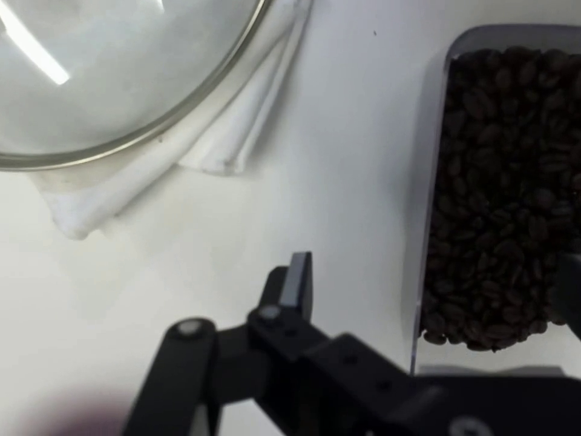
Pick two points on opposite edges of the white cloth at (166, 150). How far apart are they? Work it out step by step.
True size: about 12.9 cm
Endpoints: (58, 228), (290, 62)
Size in pixels = sqrt((290 - 58)^2 + (228 - 62)^2) = 285 px
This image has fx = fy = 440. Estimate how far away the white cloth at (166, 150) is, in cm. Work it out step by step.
Depth = focal length * true size / size in pixels = 440 * 12.9 / 285 = 19.9 cm
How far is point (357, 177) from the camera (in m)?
0.223
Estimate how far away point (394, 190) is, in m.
0.226
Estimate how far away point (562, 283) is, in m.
0.157
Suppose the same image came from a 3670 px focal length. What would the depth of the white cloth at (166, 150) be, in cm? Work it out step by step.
Depth = focal length * true size / size in pixels = 3670 * 12.9 / 285 = 166.1 cm
